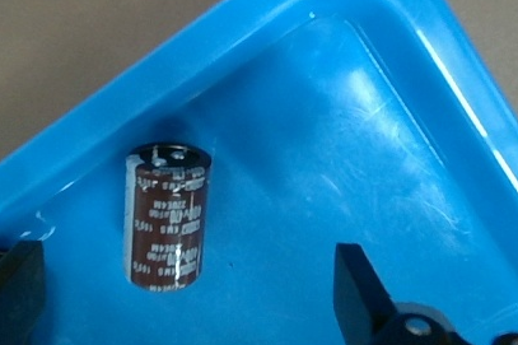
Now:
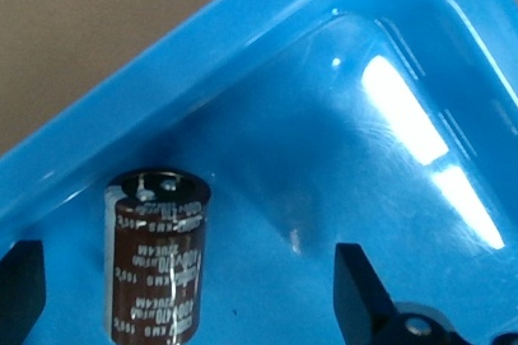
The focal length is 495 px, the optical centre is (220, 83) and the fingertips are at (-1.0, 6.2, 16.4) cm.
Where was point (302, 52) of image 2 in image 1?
[286, 47]
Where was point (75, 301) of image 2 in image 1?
[98, 253]
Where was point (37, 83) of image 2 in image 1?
[68, 72]
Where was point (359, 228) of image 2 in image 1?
[334, 192]
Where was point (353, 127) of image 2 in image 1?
[328, 109]
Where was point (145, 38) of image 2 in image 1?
[159, 36]
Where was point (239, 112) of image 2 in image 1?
[235, 95]
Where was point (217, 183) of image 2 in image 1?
[216, 154]
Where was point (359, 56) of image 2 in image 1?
[333, 50]
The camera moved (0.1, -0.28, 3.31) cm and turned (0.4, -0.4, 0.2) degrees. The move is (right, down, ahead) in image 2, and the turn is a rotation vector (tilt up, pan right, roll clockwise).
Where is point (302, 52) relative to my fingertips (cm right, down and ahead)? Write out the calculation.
Match in image 1: (286, 47)
Lens distortion: small
Without the rotation = (286, 47) rotated by (-0.4, 0.4, -0.2) degrees = (289, 50)
Disparity in x = 289 - 302 = -13 px
Pixels from centre = 289 - 220 = 69 px
Depth = (focal length * move right - pixels from centre * move ahead) / disparity = (495 * 0.1 - 69 * 3.31) / (-13) = (49.5 - 228.39) / (-13) = -178.89 / (-13) = 13.8 cm
Right of the camera = (x - centre x) * depth / focal length = (302 - 220) * 13.8 / 495 = 2.3 cm
Down from the camera = (y - centre y) * depth / focal length = (52 - 83) * 13.8 / 495 = -0.9 cm
Offset = (right, down, depth) - fingertips = (2.3, -0.9, 13.8) - (-1.0, 6.2, 16.4) = (3.3, -7.1, -2.6) cm
Is that point where the fingertips would close? no
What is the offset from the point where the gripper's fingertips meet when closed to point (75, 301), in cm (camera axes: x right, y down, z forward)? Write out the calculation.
Match in image 1: (98, 253)
Lens distortion: small
Without the rotation = (98, 253) rotated by (-0.4, 0.4, -0.2) degrees = (102, 257)
Disparity in y = 257 - 301 = -44 px
Pixels from centre = 257 - 83 = 174 px
Depth = (focal length * move down - pixels from centre * move ahead) / disparity = (495 * (-0.28) - 174 * 3.31) / (-44) = (-138.6 - 575.94) / (-44) = -714.54 / (-44) = 16.2 cm
Right of the camera = (x - centre x) * depth / focal length = (75 - 220) * 16.2 / 495 = -4.7 cm
Down from the camera = (y - centre y) * depth / focal length = (301 - 83) * 16.2 / 495 = 7.1 cm
Offset = (right, down, depth) - fingertips = (-4.7, 7.1, 16.2) - (-1.0, 6.2, 16.4) = (-3.7, 0.9, -0.2) cm
Is that point where the fingertips would close? maybe
